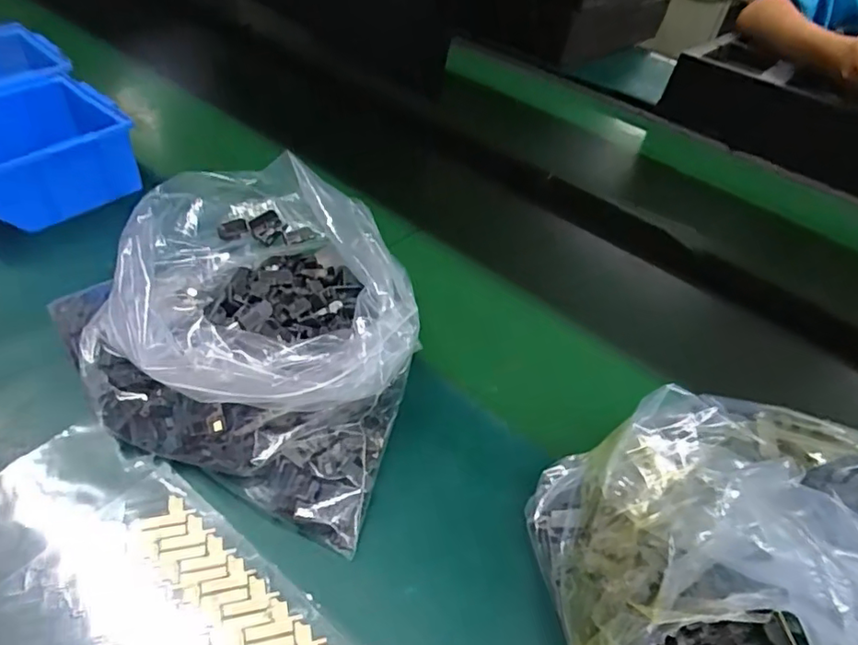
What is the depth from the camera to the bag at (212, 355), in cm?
35.4
